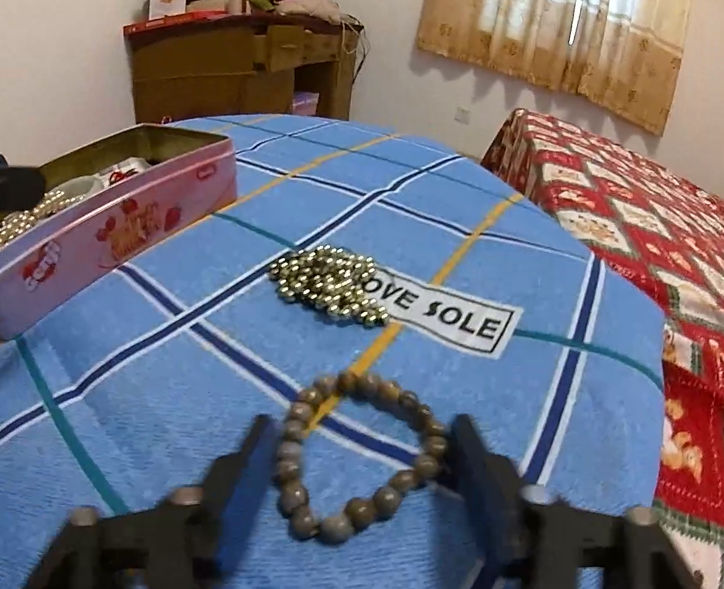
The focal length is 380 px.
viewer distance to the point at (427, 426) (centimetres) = 11.9
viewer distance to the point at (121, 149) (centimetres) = 28.2
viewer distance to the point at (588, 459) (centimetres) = 10.3
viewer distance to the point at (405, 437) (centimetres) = 11.9
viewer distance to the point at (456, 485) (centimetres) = 10.0
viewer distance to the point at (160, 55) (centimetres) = 101.7
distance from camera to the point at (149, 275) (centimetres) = 18.3
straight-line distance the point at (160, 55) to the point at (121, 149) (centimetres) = 116.6
